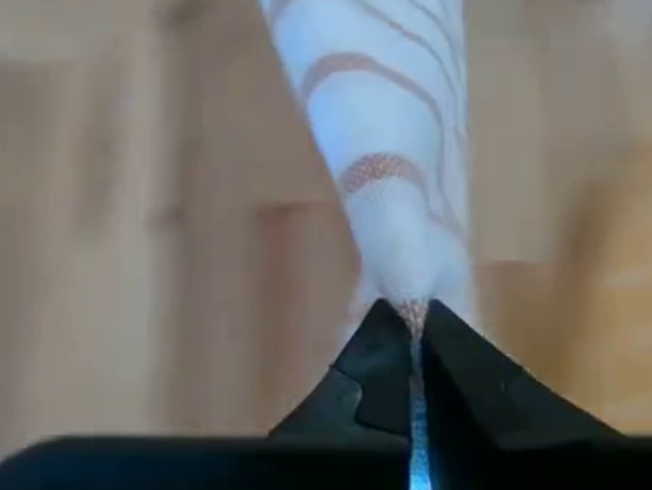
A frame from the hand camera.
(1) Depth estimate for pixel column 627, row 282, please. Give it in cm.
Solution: About 27.5 cm.
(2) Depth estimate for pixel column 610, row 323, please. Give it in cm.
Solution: About 26.9 cm.
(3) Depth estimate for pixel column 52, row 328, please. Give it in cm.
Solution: About 22.6 cm.
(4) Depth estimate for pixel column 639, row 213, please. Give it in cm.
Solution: About 29.1 cm.
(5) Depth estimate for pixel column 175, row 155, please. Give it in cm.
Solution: About 26.0 cm.
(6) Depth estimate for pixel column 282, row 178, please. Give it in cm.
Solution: About 27.5 cm.
